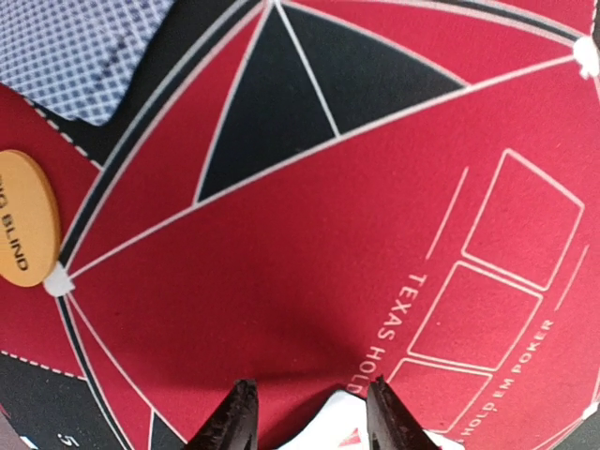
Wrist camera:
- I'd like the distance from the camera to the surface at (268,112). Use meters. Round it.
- 0.07 m
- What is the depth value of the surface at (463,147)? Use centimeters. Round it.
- 8 cm
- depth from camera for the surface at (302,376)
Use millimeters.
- 97 mm
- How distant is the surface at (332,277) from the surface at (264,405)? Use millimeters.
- 56 mm
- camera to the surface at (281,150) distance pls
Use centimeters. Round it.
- 8 cm
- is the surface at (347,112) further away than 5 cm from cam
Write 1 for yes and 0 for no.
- 1
